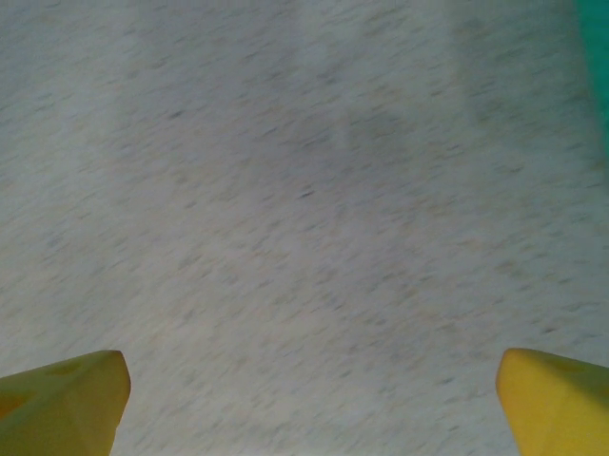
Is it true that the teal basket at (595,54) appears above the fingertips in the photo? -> Yes
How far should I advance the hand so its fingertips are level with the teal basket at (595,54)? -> 13.2 cm
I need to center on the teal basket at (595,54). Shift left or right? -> Right
